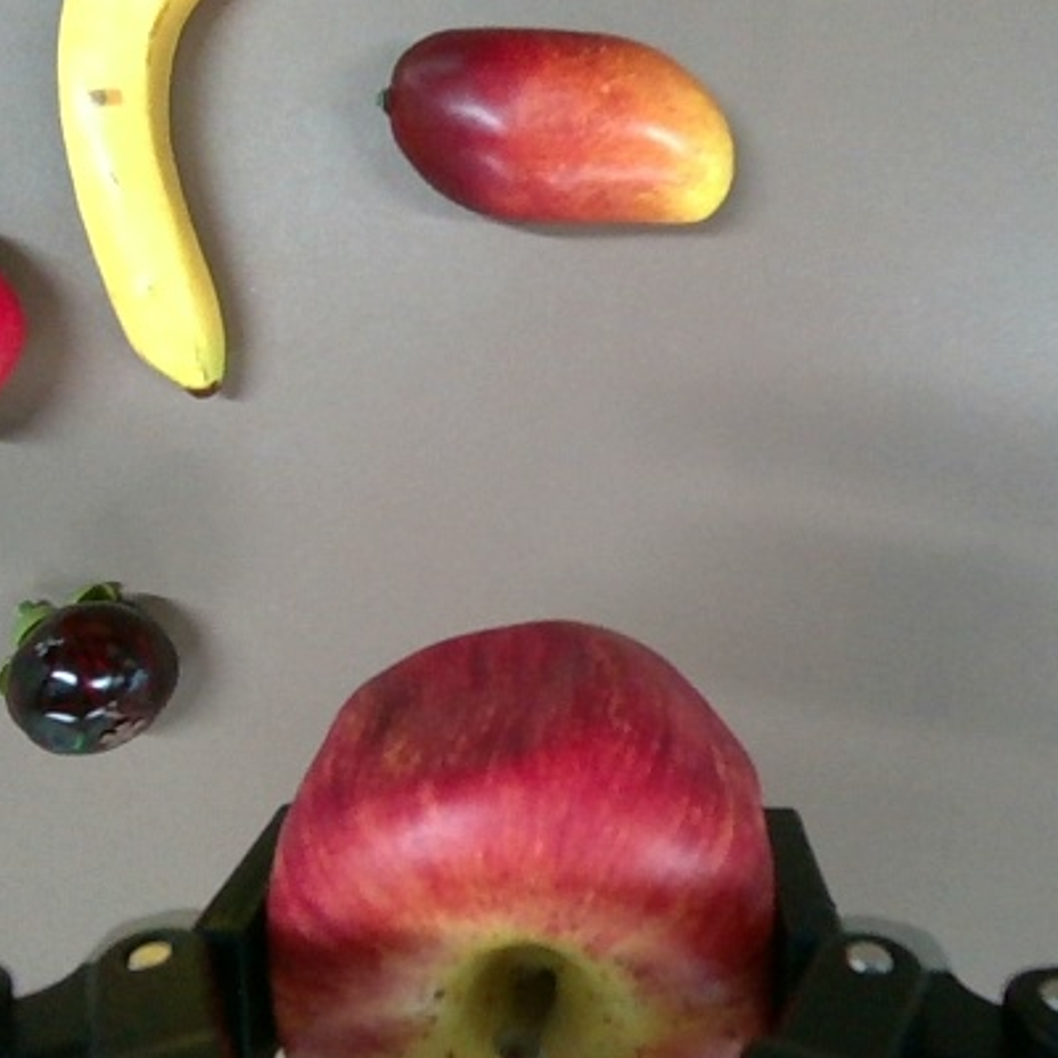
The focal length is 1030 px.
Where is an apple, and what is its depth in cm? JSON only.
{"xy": [525, 876], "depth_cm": 11.3}
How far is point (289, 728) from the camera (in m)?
0.438
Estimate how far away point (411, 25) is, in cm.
38.1
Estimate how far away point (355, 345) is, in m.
0.405
